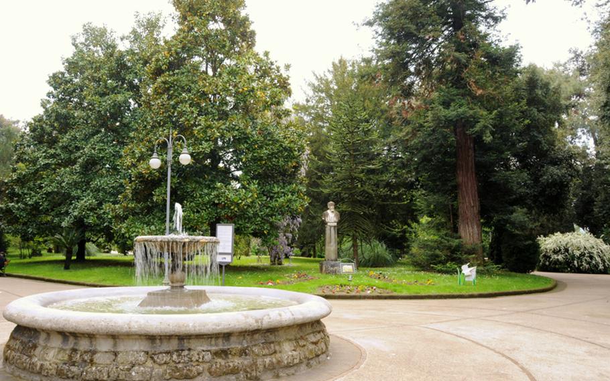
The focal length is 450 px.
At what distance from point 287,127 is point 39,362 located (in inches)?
697

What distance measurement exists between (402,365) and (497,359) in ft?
4.58

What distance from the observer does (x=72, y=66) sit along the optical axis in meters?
26.0

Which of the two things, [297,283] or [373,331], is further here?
[297,283]

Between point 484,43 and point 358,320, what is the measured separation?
15.4 metres

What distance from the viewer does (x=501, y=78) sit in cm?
1952

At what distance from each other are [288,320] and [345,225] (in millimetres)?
20124

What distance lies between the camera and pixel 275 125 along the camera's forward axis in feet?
67.7

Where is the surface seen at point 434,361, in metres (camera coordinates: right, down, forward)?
(1.68, 2.22, 5.83)

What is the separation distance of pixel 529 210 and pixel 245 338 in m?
26.0

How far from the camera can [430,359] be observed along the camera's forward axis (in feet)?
19.4

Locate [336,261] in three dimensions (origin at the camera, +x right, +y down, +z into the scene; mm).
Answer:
(1411, 3164, 19938)

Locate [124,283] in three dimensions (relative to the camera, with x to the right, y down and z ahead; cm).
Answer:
(-686, 353, 1709)

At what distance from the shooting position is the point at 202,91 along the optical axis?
1967cm

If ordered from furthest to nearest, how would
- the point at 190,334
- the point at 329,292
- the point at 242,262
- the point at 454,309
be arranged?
the point at 242,262, the point at 329,292, the point at 454,309, the point at 190,334

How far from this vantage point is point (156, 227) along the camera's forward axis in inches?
729

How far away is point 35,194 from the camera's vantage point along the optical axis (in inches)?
928

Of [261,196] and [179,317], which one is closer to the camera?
[179,317]

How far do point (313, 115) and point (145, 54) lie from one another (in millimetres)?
14253

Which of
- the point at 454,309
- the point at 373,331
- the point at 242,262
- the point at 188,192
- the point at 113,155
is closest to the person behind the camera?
the point at 373,331

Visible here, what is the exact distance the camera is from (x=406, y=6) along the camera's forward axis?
66.5 ft

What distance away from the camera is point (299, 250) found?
4559cm

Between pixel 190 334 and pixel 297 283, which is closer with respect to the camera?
pixel 190 334
